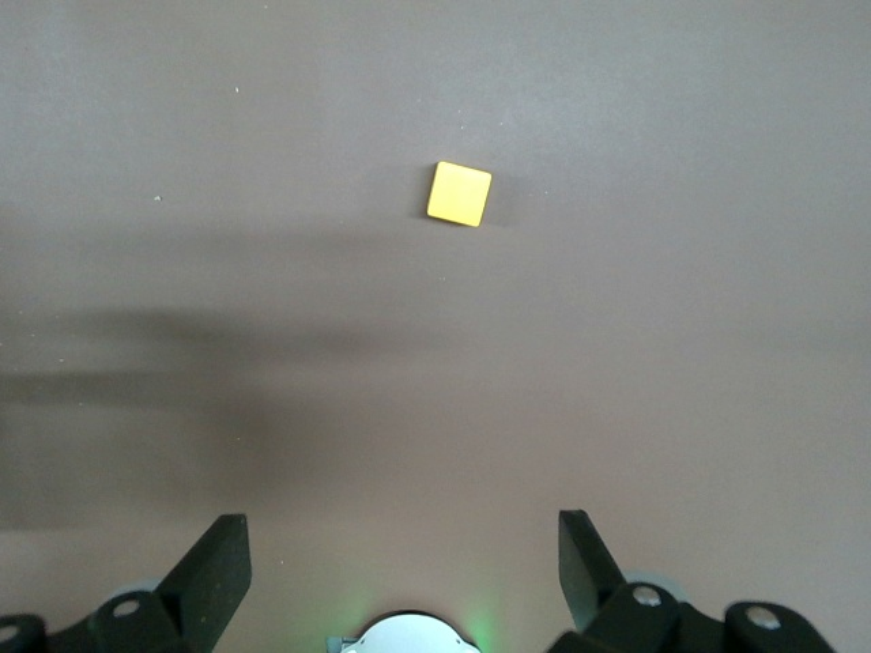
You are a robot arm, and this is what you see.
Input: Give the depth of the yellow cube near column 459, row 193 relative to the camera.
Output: Somewhere near 19.1in.
